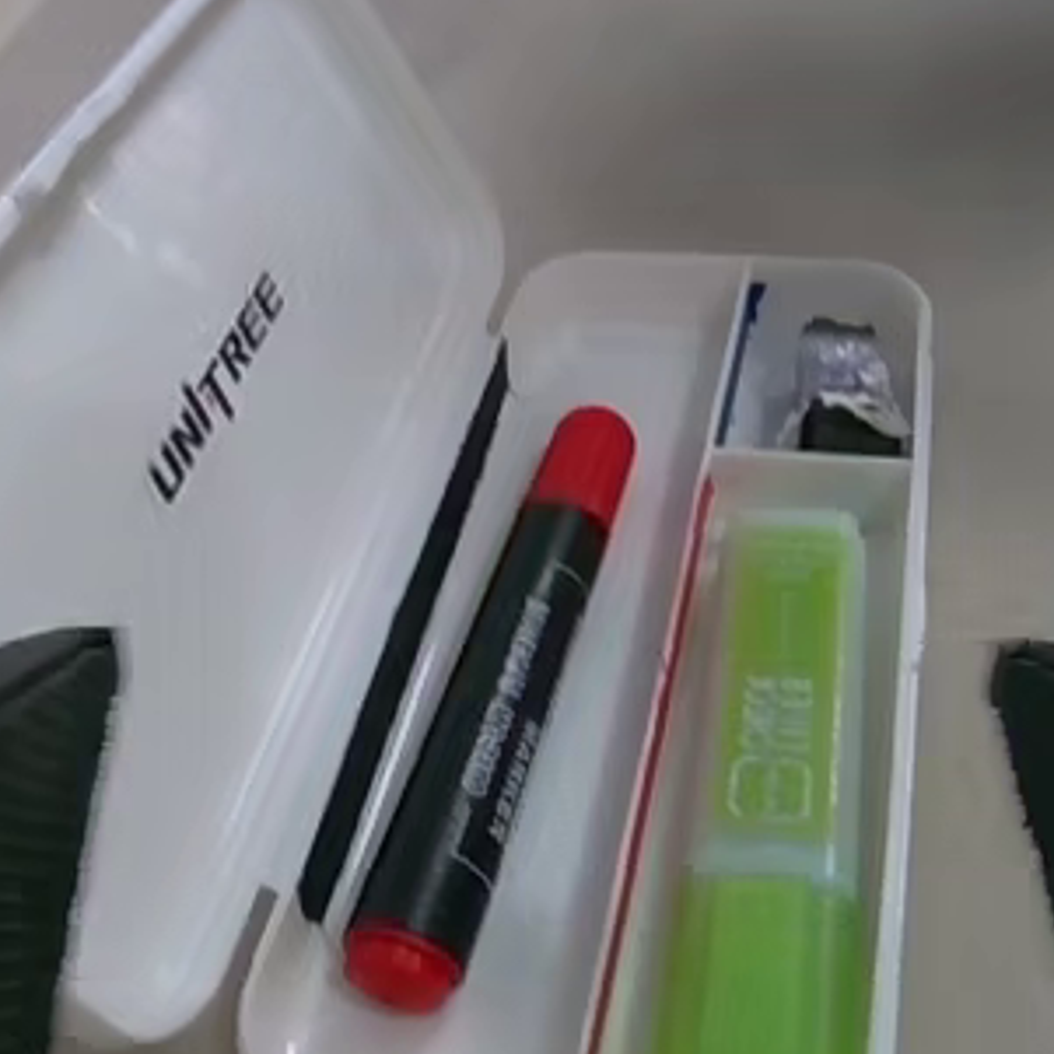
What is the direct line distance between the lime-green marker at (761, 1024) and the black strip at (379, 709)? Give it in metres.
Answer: 0.086m
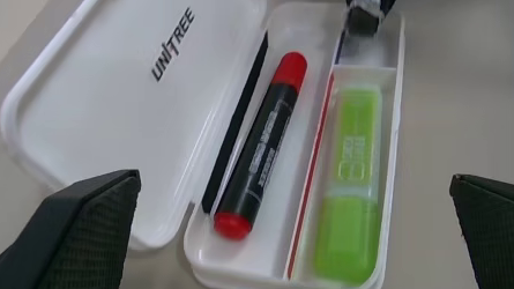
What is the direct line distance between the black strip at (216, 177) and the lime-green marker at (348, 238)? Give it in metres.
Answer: 0.081m
